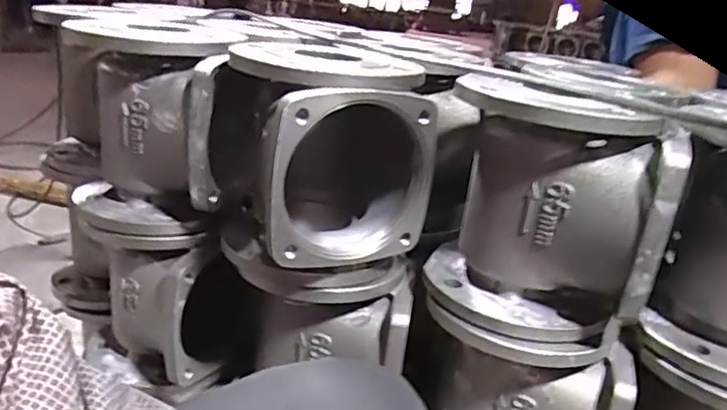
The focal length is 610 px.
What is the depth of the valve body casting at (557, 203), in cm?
52.8
